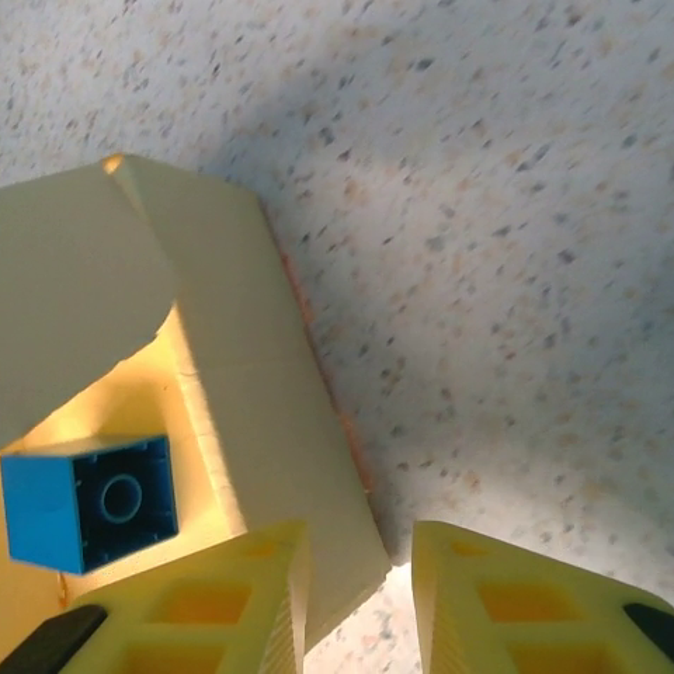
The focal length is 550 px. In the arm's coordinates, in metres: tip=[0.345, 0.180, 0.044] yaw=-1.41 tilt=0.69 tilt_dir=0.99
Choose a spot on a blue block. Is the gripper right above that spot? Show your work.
Blue block: at (90, 499)
Going straight down, the gripper lands at: (440, 495)
Offset right in the image ≈ -0.090 m
Offset up in the image ≈ -0.008 m
Image right, in the arm's axes = (cos(yaw), sin(yaw)) = (cos(-1.41), sin(-1.41)) = (0.160, -0.987)
Image up, in the arm's axes = (-sin(yaw), cos(yaw)) = (0.987, 0.160)
Move = offset right × image right + offset up × image up = -0.090 × (0.160, -0.987) + (-0.008) × (0.987, 0.160) = (-0.022, 0.088) m
Target = tip + move = (0.345, 0.180) + (-0.022, 0.088) = (0.323, 0.268) m
Distance to move = √((-0.022)² + 0.088²) = 0.091 m
Lined up (within 0.02 m)? 0.091 ≥ 0.02, so no
